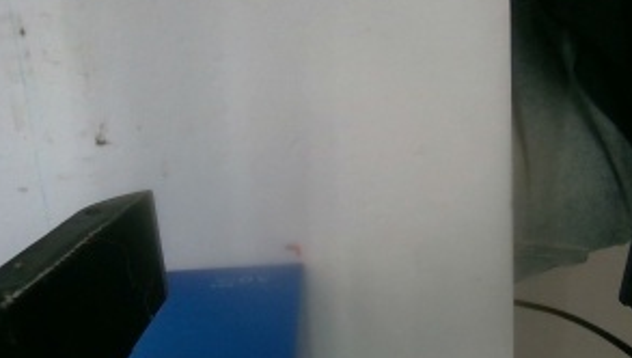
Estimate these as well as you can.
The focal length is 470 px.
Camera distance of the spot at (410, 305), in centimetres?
30.5
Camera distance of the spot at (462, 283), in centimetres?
30.3
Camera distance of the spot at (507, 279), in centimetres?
30.2
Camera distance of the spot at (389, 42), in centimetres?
28.4
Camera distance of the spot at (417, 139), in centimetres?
29.1
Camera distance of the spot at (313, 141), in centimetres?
29.2
